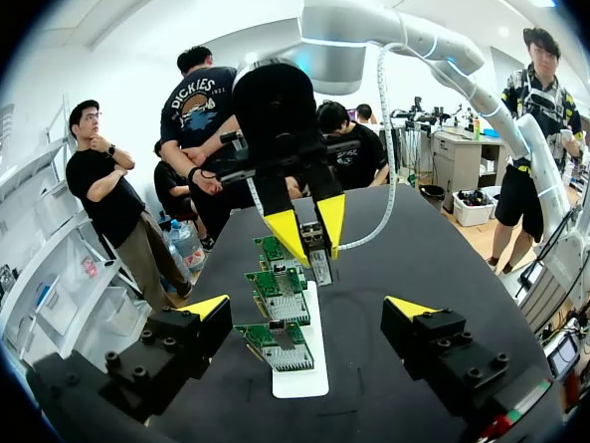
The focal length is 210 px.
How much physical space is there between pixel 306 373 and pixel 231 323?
22.3cm

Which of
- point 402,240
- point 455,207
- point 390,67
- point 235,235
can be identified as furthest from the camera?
point 390,67

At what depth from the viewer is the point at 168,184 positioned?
68.16 inches

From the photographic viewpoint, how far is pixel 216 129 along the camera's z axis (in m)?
0.791

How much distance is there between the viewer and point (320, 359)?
26.2cm

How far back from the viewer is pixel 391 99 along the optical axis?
7.283ft

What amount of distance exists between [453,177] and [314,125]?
1969 millimetres

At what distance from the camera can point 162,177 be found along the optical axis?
1.700 m

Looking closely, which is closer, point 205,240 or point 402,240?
point 402,240

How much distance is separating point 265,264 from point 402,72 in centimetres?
307.5

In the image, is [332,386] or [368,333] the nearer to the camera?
[332,386]

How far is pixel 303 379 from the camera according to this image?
0.782ft

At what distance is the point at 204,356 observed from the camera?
69mm

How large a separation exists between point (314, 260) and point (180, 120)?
0.936 metres

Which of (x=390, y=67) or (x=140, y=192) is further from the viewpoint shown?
(x=390, y=67)

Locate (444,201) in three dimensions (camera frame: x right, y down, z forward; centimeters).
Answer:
(149.2, -20.4, 171.0)

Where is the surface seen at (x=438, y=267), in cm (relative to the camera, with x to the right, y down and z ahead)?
(29.7, 9.6, 35.4)

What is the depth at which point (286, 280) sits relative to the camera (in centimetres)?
24.5

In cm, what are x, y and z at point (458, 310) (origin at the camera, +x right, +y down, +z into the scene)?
(28.2, 15.5, 25.8)

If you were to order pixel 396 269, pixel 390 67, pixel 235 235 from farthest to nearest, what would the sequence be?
pixel 390 67 → pixel 235 235 → pixel 396 269

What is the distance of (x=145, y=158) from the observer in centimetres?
182.7

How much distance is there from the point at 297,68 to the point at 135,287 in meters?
1.749

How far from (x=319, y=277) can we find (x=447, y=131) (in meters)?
2.467
